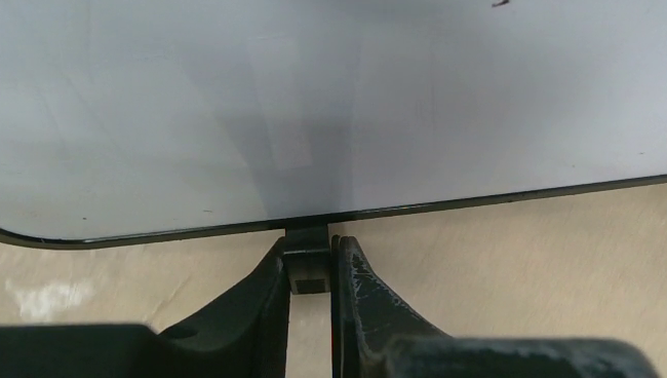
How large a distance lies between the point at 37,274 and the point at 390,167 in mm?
122

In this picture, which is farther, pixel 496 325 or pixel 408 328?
pixel 496 325

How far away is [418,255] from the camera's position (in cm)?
16.3

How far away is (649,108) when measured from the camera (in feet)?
0.34

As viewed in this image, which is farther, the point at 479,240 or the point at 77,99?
the point at 479,240

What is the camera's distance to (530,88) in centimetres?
9.2

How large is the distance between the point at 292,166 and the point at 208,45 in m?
0.04

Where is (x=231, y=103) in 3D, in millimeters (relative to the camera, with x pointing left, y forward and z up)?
(20, 88, 17)

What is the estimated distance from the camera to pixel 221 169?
0.11 m

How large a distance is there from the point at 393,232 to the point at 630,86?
87 mm

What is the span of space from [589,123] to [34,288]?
0.570 ft

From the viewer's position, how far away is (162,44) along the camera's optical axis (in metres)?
0.07

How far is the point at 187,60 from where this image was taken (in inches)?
3.06

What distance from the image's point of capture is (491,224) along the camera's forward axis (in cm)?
16.4

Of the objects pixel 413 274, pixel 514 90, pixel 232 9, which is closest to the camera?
pixel 232 9

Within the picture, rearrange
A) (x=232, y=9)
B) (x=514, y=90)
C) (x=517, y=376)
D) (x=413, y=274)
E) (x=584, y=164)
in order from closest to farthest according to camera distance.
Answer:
(x=517, y=376), (x=232, y=9), (x=514, y=90), (x=584, y=164), (x=413, y=274)

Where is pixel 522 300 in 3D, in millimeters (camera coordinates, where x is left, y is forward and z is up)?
(-74, 172, -43)

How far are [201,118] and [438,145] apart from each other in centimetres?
5.5

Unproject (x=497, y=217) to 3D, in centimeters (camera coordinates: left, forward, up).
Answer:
(-6.2, 16.4, -1.1)

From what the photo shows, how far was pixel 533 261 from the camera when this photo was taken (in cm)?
16.9

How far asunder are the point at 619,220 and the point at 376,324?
0.14m

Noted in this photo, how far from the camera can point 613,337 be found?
18.0 cm

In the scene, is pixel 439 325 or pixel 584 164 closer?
pixel 584 164
